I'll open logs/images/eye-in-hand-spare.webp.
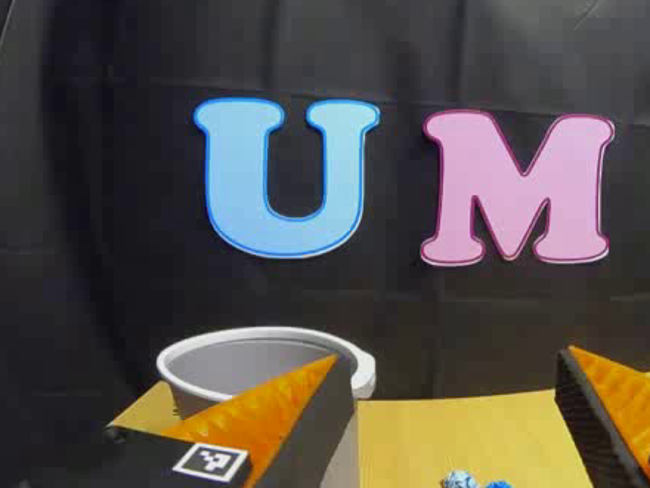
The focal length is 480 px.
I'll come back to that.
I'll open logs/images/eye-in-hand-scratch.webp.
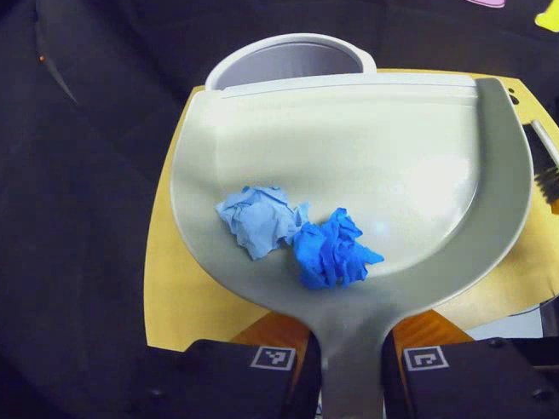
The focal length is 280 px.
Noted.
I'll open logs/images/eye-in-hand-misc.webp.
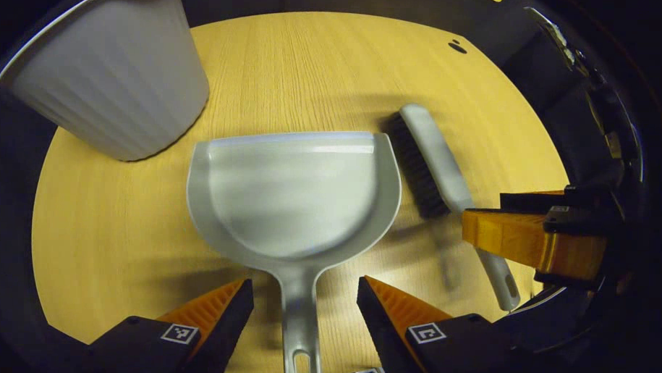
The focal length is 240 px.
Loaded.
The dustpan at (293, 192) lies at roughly 8.8in from the camera.
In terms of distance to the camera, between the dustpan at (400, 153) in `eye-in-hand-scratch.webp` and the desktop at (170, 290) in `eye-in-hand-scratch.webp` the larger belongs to the desktop.
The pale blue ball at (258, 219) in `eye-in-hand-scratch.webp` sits 6.2in from the camera.
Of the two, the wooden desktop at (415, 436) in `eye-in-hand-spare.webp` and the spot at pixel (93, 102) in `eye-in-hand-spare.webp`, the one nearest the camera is the wooden desktop at (415, 436) in `eye-in-hand-spare.webp`.
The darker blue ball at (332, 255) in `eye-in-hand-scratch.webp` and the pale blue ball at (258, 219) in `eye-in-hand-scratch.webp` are 1.9in apart.
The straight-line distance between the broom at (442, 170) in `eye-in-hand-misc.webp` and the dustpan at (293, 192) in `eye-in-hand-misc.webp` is 5.7in.
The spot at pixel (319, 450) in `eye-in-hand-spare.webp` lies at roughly 4.7in from the camera.
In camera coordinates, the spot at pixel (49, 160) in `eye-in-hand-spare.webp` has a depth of 31.2in.
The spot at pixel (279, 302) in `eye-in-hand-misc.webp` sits 7.3in from the camera.
